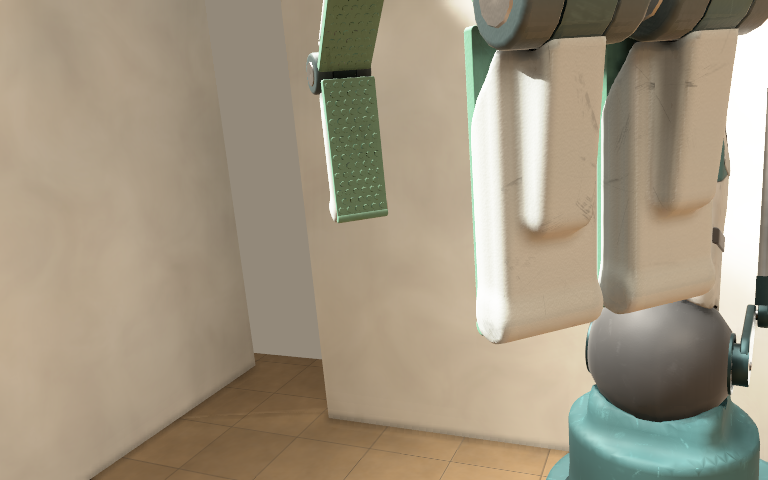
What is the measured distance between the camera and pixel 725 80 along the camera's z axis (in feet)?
0.435

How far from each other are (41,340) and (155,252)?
61.9cm

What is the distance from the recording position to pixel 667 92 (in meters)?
0.134

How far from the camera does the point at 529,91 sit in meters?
0.122

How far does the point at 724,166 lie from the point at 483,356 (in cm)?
183.4

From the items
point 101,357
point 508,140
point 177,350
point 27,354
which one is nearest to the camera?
point 508,140

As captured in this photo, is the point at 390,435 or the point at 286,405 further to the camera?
the point at 286,405

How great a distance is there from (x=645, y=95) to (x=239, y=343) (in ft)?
10.720

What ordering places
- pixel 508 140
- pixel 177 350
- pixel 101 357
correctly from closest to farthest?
pixel 508 140, pixel 101 357, pixel 177 350

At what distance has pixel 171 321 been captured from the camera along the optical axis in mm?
2806

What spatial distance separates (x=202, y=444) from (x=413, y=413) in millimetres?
882

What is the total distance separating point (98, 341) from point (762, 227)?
2.374m

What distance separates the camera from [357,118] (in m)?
0.299

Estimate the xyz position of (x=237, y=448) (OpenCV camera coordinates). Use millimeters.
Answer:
(-592, 843, 2542)

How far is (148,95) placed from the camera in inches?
105.28

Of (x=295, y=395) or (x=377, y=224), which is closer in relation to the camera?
(x=377, y=224)

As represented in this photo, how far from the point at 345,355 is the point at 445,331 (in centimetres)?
46.7

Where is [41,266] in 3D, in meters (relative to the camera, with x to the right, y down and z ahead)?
(-1.210, 0.094, 2.222)

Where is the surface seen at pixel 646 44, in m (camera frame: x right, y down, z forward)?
(0.056, -0.042, 0.134)

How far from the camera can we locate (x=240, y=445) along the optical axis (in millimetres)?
2564

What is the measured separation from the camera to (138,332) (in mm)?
2631

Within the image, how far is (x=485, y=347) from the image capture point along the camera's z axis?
2.353 metres

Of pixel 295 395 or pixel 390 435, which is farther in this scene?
pixel 295 395
